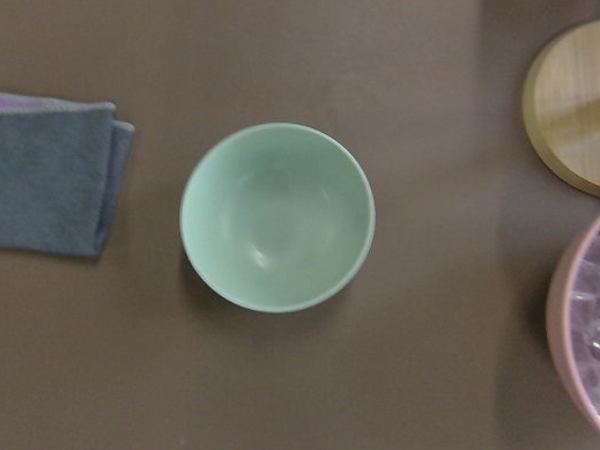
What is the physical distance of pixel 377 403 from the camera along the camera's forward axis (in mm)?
412

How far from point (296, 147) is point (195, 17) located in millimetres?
163

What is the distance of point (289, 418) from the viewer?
412 mm

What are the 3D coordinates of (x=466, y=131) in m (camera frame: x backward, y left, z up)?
(-0.437, -0.136, 0.076)

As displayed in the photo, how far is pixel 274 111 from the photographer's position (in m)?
0.442

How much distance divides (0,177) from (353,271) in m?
0.298

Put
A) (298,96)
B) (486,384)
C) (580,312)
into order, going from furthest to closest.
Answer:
(298,96)
(486,384)
(580,312)

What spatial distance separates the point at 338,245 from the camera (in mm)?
409

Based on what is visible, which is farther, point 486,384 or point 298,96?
point 298,96

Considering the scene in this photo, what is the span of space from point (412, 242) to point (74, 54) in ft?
1.075

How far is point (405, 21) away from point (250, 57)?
0.135 m

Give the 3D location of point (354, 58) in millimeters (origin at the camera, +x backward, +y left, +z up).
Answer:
(-446, -46, 140)

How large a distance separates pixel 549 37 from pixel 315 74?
7.75 inches

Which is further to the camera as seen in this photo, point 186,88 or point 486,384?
point 186,88

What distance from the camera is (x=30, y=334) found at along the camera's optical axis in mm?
424

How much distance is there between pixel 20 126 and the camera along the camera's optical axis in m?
0.435

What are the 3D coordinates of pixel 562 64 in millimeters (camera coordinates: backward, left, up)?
(-428, -209, 128)

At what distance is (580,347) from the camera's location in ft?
1.165

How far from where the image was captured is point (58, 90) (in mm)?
449

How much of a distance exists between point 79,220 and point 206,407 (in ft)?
0.585

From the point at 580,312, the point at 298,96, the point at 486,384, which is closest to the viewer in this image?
the point at 580,312

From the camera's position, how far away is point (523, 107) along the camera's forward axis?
0.438m

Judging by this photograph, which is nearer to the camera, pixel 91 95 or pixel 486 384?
pixel 486 384
